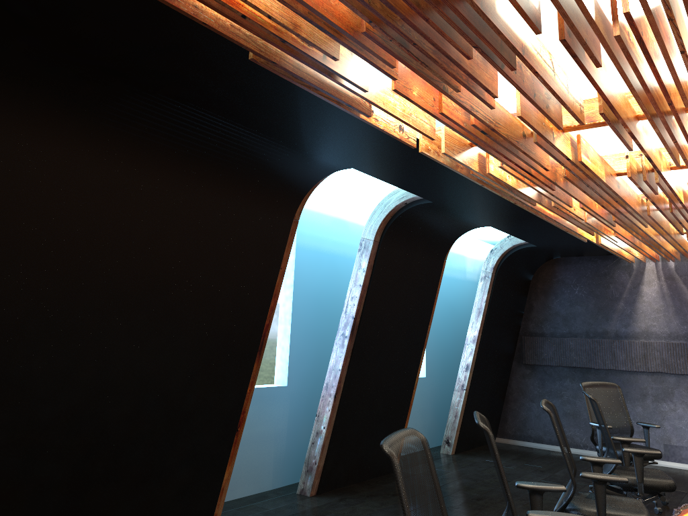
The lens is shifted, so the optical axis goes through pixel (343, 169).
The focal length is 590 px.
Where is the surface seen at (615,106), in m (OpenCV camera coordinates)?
(1.52, -0.35, 3.29)

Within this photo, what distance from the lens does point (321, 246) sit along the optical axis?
7.59 m

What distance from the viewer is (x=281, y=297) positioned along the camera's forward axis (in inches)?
280

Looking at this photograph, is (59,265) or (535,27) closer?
(535,27)

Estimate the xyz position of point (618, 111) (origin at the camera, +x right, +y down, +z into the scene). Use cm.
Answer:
(155, -33, 334)

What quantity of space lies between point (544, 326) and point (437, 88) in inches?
317

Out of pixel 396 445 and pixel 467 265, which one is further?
pixel 467 265

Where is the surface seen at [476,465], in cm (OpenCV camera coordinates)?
(181, 403, 802)

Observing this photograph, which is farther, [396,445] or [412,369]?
[412,369]

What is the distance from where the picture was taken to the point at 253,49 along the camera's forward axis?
277 cm

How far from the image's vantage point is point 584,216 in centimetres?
625

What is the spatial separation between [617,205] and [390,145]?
2686mm

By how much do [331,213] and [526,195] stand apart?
317 centimetres

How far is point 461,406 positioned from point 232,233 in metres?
5.63

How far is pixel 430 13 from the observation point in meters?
2.45

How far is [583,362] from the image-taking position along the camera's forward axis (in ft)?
30.9

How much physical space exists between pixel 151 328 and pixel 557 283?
7.61 meters

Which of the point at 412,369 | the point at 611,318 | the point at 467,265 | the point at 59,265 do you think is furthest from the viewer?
the point at 467,265

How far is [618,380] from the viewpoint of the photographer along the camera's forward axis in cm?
911

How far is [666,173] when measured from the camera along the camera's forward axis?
15.3 feet

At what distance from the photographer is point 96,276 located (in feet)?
13.0

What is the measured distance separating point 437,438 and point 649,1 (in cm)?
861

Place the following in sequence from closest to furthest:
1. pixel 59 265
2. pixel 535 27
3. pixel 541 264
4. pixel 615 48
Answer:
pixel 535 27 < pixel 615 48 < pixel 59 265 < pixel 541 264
